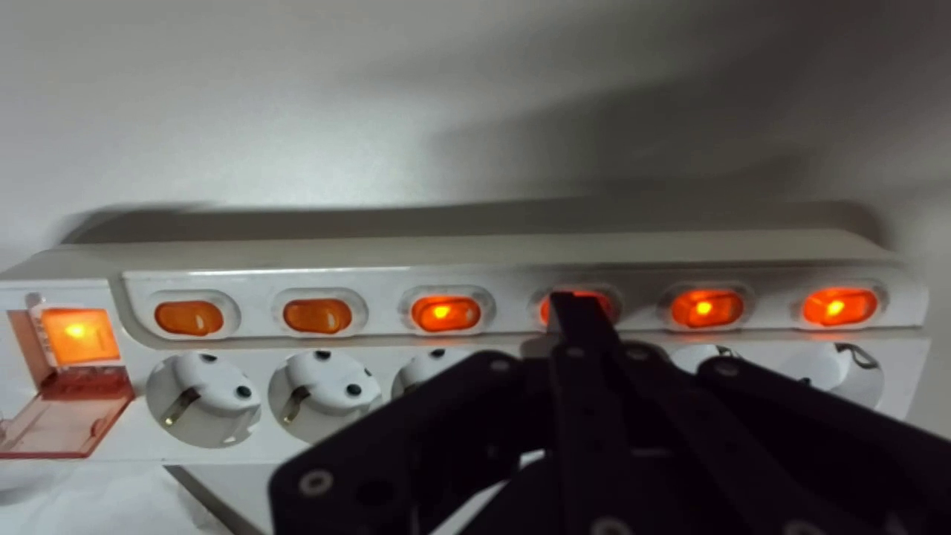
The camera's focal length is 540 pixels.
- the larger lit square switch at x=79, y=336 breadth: 2.3 cm.
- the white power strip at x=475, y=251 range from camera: 18.3 cm.
